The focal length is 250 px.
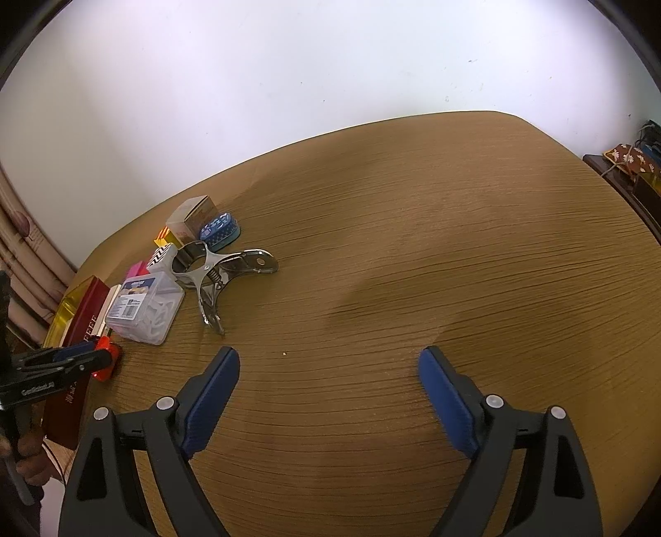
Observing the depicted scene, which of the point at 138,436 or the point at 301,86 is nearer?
the point at 138,436

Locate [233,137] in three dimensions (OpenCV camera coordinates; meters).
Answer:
(-0.205, -0.305, 0.452)

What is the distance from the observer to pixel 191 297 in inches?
9.05

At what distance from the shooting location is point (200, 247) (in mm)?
257

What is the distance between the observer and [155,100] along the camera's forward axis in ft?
1.120

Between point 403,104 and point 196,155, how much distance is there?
1.521ft

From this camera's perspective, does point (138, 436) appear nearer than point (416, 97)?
Yes

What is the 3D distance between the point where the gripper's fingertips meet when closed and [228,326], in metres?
0.106

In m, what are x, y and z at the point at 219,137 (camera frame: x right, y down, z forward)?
(-0.236, -0.307, 0.448)

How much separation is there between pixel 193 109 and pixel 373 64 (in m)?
0.377

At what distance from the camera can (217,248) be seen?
267mm

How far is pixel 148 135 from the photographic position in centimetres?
39.8

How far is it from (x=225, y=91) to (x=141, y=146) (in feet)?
0.799

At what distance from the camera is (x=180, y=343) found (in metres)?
0.198

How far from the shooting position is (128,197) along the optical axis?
500mm

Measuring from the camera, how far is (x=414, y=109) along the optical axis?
43.8 centimetres

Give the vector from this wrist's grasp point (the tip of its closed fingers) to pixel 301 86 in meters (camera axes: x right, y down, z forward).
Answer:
(-0.057, -0.417, 0.261)

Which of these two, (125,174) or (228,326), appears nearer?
(228,326)

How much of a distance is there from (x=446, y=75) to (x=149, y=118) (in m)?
0.650

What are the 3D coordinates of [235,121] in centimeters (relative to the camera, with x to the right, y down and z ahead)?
(-19.5, -32.9, 42.7)

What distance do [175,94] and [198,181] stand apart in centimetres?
22.3

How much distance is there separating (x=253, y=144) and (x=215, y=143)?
3.43 inches

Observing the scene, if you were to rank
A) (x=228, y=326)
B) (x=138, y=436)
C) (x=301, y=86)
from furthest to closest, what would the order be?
(x=301, y=86), (x=228, y=326), (x=138, y=436)

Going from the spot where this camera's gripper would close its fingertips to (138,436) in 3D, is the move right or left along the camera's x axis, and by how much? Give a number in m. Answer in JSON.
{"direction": "left", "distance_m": 0.058}

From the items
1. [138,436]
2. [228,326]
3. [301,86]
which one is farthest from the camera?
[301,86]

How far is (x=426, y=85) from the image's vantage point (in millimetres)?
393
